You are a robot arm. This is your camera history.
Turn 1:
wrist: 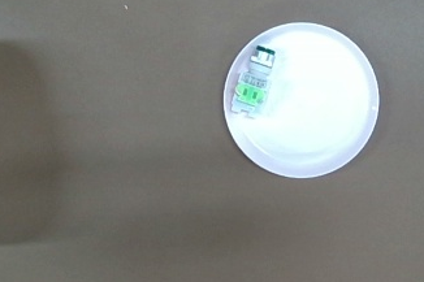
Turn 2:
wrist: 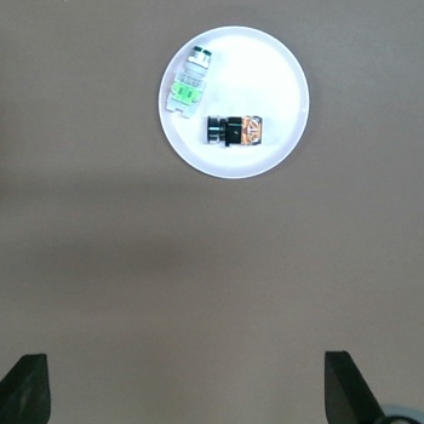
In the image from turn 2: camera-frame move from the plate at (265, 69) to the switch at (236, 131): 3.6 centimeters to the left, 7.6 centimeters down and 0.5 centimeters forward
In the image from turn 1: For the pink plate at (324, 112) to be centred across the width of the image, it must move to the left.
